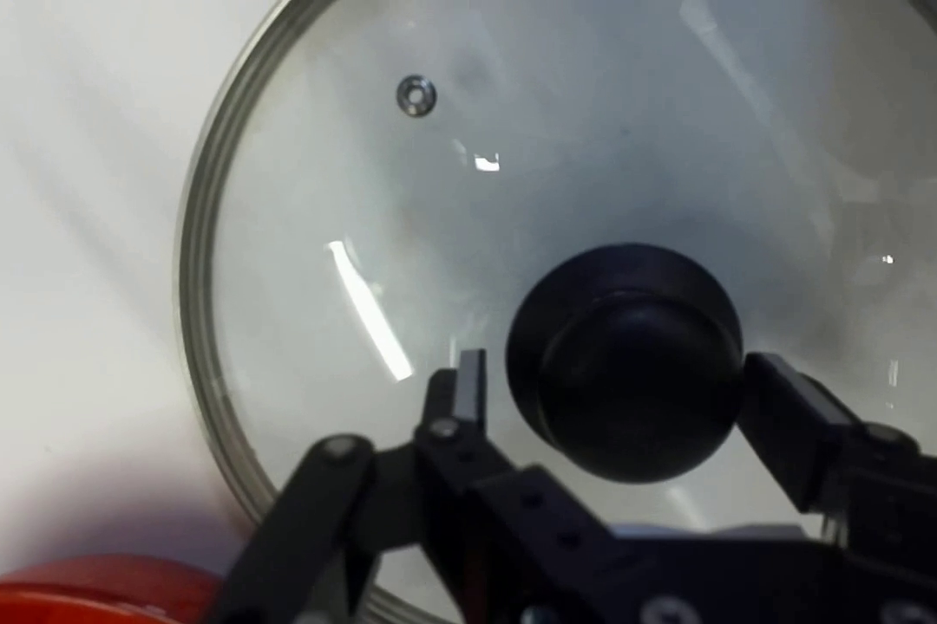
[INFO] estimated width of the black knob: 6 cm
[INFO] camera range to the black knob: 16 cm
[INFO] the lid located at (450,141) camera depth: 18 cm
